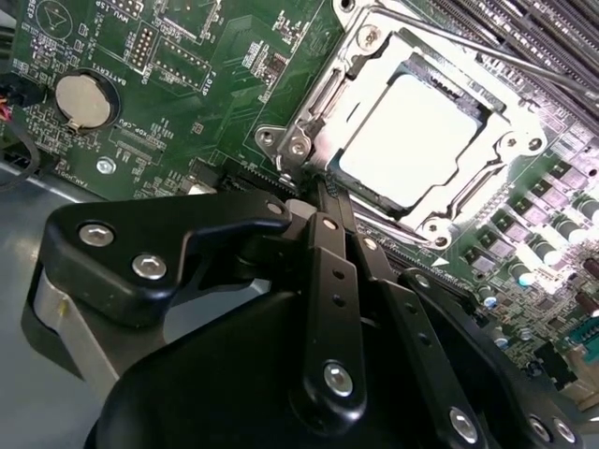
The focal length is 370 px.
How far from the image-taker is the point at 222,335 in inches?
2.81

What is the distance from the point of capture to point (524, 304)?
19.6 cm

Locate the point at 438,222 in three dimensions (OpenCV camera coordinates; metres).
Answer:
(0.062, 0.000, 0.164)

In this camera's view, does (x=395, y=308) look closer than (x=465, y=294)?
Yes

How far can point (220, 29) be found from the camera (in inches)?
5.19

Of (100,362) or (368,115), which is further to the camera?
(368,115)

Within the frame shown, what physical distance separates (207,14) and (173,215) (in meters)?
0.081

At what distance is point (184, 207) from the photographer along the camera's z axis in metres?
0.096

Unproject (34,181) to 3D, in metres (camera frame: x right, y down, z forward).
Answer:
(-0.111, -0.017, 0.154)

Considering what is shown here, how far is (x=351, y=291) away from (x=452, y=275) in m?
0.117

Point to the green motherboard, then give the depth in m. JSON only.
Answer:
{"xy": [169, 93], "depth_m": 0.143}

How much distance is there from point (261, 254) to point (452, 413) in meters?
0.064

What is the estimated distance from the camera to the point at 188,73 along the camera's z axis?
0.458 ft

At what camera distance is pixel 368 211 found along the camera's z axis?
0.545ft

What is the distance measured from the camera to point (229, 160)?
156 mm

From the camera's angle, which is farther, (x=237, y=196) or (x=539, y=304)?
(x=539, y=304)

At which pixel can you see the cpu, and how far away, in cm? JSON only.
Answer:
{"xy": [411, 132], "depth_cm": 14.0}

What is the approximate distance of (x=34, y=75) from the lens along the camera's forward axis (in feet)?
0.460

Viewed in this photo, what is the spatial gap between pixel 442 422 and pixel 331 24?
125 millimetres
